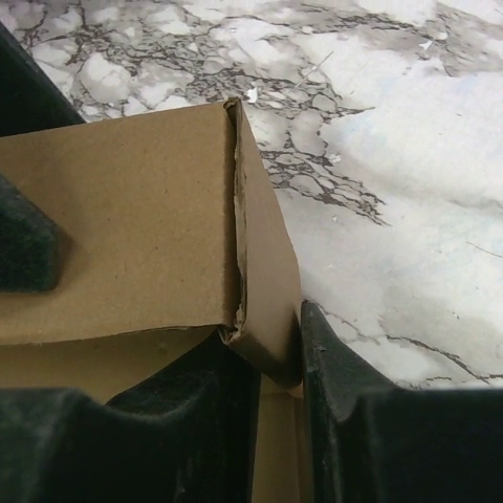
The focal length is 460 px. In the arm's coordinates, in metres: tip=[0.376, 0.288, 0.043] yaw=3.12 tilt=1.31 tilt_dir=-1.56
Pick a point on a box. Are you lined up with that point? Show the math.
Box: at (150, 183)
Going straight down, the gripper lands at: (280, 311)
Error right in the image ≈ -0.014 m
Error up in the image ≈ 0.005 m
Image right, in the arm's axes = (cos(yaw), sin(yaw)) = (cos(3.12), sin(3.12)) = (-1.000, 0.022)
Image up, in the arm's axes = (-sin(yaw), cos(yaw)) = (-0.022, -1.000)
Move = error right × image right + error up × image up = -0.014 × (-1.000, 0.022) + 0.005 × (-0.022, -1.000) = (0.014, -0.005) m
Goal = tip + move = (0.376, 0.288) + (0.014, -0.005) = (0.390, 0.283) m
Length of the move = √(0.014² + (-0.005)²) = 0.015 m
Lined up (within 0.02 m)? 0.015 < 0.02, so yes
